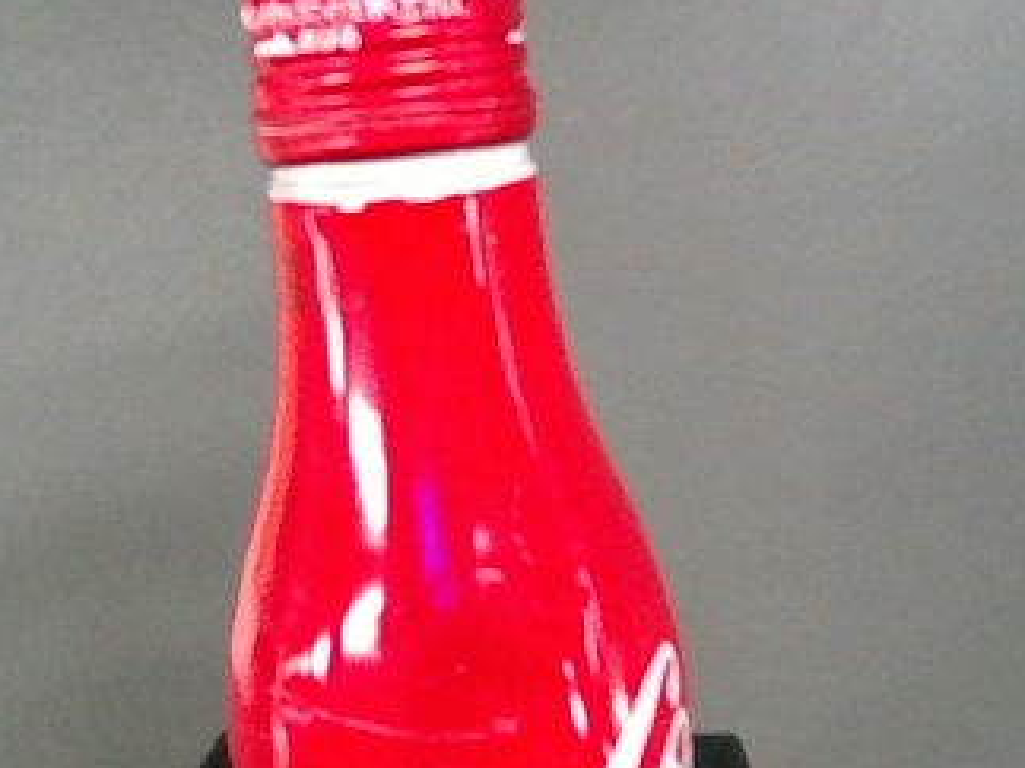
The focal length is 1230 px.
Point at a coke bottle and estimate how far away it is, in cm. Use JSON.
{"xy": [458, 690], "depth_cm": 10.9}
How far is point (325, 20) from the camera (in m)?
0.10
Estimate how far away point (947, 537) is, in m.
0.35
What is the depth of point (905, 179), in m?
0.34
